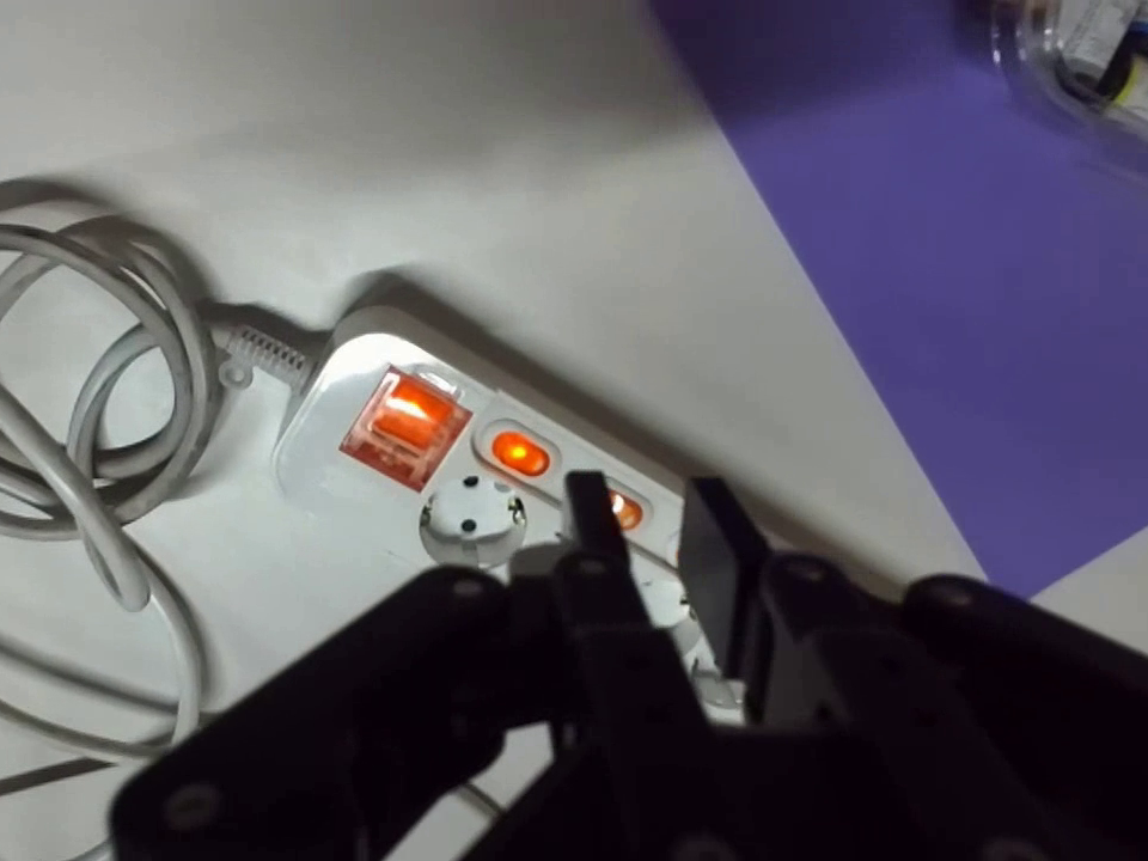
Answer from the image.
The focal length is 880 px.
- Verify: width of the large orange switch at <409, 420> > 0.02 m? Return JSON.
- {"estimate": true}
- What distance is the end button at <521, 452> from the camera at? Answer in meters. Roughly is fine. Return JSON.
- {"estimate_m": 0.30}
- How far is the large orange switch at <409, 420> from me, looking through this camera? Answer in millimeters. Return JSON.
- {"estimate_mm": 293}
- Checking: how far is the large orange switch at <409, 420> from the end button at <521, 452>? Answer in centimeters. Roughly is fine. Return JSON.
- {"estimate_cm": 4}
